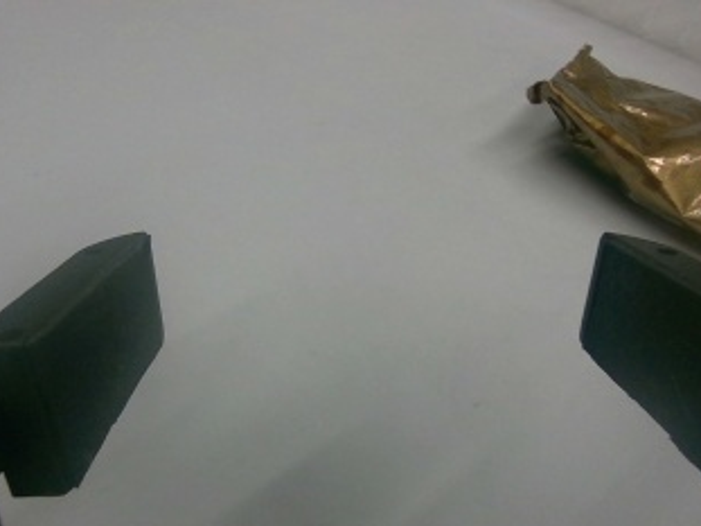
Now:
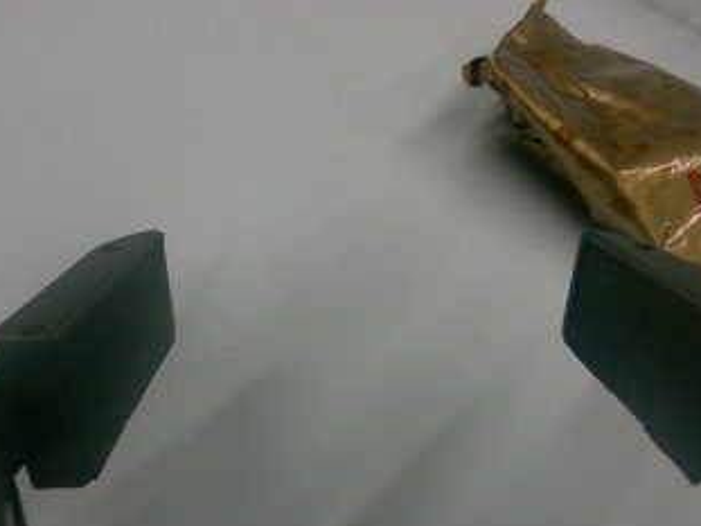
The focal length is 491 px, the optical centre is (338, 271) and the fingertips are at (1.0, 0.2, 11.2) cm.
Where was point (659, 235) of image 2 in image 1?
[680, 203]
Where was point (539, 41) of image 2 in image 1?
[586, 75]
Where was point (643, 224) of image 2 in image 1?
[668, 195]
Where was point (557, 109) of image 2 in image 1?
[600, 115]
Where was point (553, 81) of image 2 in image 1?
[597, 99]
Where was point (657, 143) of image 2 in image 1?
[678, 139]
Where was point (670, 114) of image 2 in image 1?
[691, 122]
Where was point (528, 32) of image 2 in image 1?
[577, 69]
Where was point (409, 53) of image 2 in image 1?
[481, 87]
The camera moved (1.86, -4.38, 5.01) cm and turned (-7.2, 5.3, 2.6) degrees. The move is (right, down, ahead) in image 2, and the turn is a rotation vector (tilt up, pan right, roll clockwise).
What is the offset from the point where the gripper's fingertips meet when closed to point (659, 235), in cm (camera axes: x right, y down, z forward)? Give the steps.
Same point in image 1: (680, 203)
Lens distortion: small
Corrected for the turn = (680, 203) rotated by (7.2, -5.3, -2.6) degrees = (620, 130)
Disparity in y = 130 - 235 = -105 px
Pixels from centre = 130 - 271 = -141 px
Depth = (focal length * move down - pixels from centre * move ahead) / disparity = (491 * (-4.38) - (-141) * 5.01) / (-105) = (-2150.58 - (-706.41)) / (-105) = -1444.17 / (-105) = 13.8 cm
Right of the camera = (x - centre x) * depth / focal length = (659 - 338) * 13.8 / 491 = 9.0 cm
Down from the camera = (y - centre y) * depth / focal length = (235 - 271) * 13.8 / 491 = -1.0 cm
From the fingertips = (right, down, depth) - fingertips = (9.0, -1.0, 13.8) - (1.0, 0.2, 11.2) = (8.0, -1.2, 2.6) cm
Between the fingers? no
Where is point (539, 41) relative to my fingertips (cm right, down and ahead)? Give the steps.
Same point in image 1: (586, 75)
Lens distortion: small
Corrected for the turn = (586, 75) rotated by (7.2, -5.3, -2.6) degrees = (534, -1)
Disparity in y = -1 - 41 = -42 px
Pixels from centre = -1 - 271 = -272 px
Depth = (focal length * move down - pixels from centre * move ahead) / disparity = (491 * (-4.38) - (-272) * 5.01) / (-42) = (-2150.58 - (-1362.72)) / (-42) = -787.86 / (-42) = 18.8 cm
Right of the camera = (x - centre x) * depth / focal length = (539 - 338) * 18.8 / 491 = 7.7 cm
Down from the camera = (y - centre y) * depth / focal length = (41 - 271) * 18.8 / 491 = -8.8 cm
From the fingertips = (right, down, depth) - fingertips = (7.7, -8.8, 18.8) - (1.0, 0.2, 11.2) = (6.7, -9.0, 7.6) cm
Between the fingers? no
